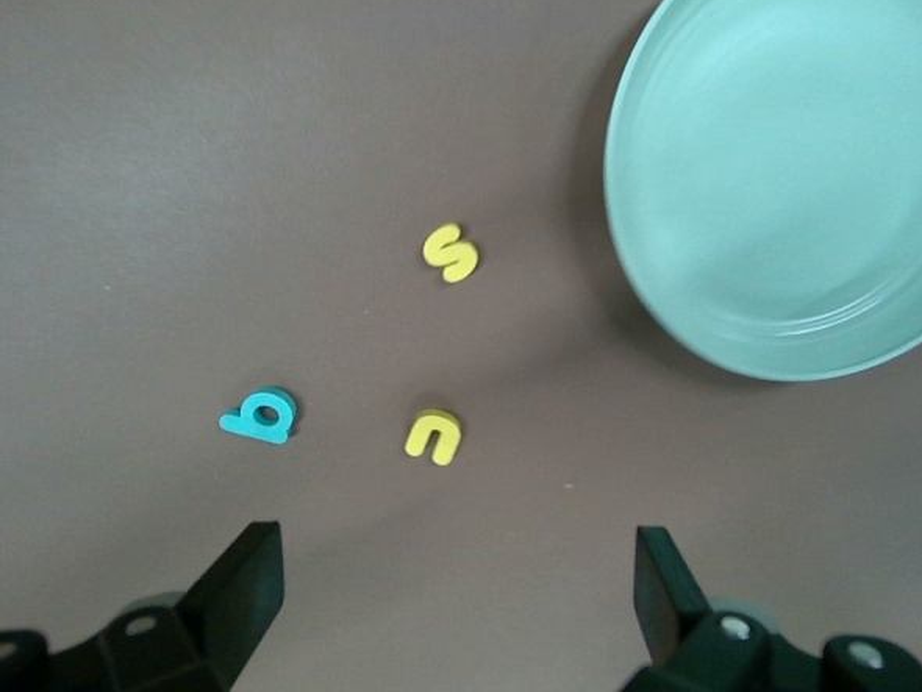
### To center the gripper's aim on the blue plate at pixel (804, 153), which vertical direction in the camera picture?
Up

### Is the blue plate at pixel (804, 153) to the gripper's left or to its right?
Right

### How far ahead of the fingertips, along the gripper's axis, is the blue plate at pixel (804, 153) in cm?
12.5 cm

